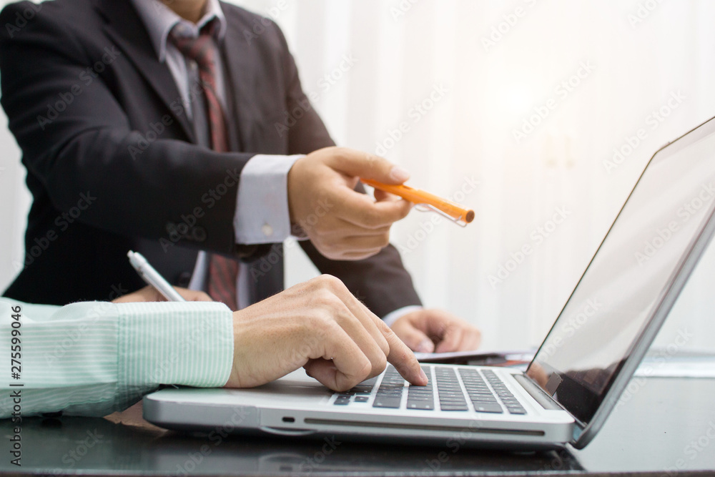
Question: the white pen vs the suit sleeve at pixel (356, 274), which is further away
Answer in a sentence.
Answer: Of the white pen and the suit sleeve at pixel (356, 274), the more distant from the viewpoint is the suit sleeve.

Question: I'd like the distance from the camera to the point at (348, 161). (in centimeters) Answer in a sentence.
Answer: In camera coordinates, the point at (348, 161) has a depth of 53.4 centimetres.

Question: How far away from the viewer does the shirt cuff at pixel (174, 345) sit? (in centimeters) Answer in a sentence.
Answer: The shirt cuff at pixel (174, 345) has a depth from the camera of 34.3 centimetres.

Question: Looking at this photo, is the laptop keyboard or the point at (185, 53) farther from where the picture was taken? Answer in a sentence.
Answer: As for the laptop keyboard and the point at (185, 53), the farther away is the point at (185, 53).

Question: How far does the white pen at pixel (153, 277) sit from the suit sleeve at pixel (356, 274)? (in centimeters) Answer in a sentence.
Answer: Taking depth into account, the suit sleeve at pixel (356, 274) and the white pen at pixel (153, 277) are 31.2 centimetres apart.

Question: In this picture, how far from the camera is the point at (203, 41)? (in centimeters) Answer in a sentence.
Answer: The range from the camera to the point at (203, 41) is 85.7 centimetres.

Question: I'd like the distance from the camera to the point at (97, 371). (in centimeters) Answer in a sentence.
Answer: The range from the camera to the point at (97, 371) is 34.1 centimetres.

